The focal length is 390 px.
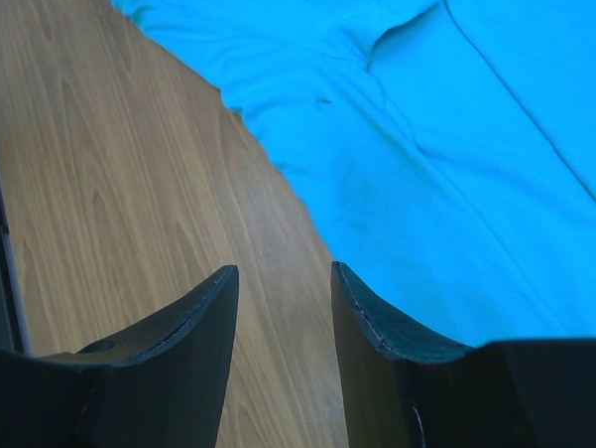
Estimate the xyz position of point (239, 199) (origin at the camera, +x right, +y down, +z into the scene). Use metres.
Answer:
(-0.044, -0.019, 0.293)

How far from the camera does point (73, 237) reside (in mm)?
343

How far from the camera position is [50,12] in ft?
1.27

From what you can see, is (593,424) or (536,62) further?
(536,62)

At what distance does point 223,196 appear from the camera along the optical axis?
0.30 metres

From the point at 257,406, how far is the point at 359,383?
0.22 metres

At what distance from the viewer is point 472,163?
9.38 inches

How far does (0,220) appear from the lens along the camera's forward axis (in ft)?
1.23

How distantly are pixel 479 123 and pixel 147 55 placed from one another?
0.28 metres

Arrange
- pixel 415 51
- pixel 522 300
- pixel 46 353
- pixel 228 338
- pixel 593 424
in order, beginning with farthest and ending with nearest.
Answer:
pixel 46 353 → pixel 415 51 → pixel 522 300 → pixel 228 338 → pixel 593 424

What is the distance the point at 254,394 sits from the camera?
272 millimetres

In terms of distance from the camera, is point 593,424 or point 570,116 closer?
point 593,424

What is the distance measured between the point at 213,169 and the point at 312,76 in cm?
10.2

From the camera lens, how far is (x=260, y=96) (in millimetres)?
280

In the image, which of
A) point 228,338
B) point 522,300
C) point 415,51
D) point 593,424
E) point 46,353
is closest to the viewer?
point 593,424

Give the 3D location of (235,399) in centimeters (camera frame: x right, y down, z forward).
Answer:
(-4.4, 12.4, 27.6)

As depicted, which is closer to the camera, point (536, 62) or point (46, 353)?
point (536, 62)

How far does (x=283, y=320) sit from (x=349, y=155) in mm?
121

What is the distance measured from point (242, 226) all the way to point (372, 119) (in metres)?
0.12

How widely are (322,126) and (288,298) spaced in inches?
4.71

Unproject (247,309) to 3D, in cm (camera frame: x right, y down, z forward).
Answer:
(-3.6, 6.1, 28.1)

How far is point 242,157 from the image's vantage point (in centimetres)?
29.6

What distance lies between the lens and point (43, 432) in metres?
0.04
